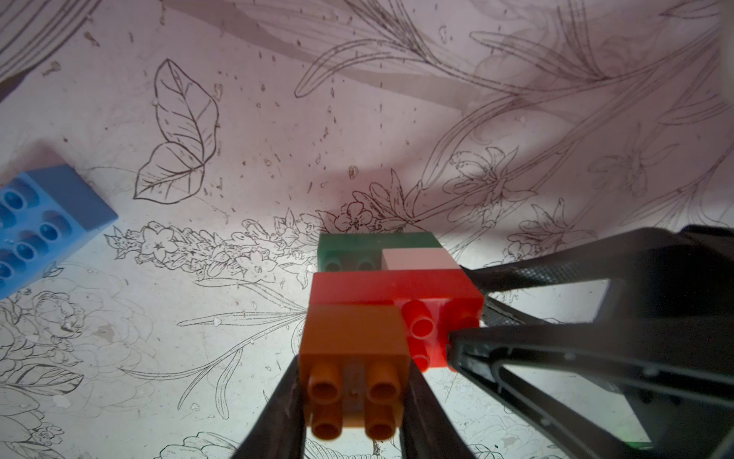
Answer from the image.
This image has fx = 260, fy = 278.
Prompt: To stack the blue brick at 54,214 on top of the small orange-brown studded plastic brick at 355,354, which way across the picture must the blue brick at 54,214 be moved, left or right?
Response: Right

Prompt: If the next step is backing off from the blue brick at 54,214, which way, left or right in the camera image, should the gripper head?
Response: Right

Prompt: Assuming the small orange-brown studded plastic brick at 355,354 and the blue brick at 54,214 were identical in real size, which would cover fewer pixels, the small orange-brown studded plastic brick at 355,354 or the blue brick at 54,214?
Response: The blue brick

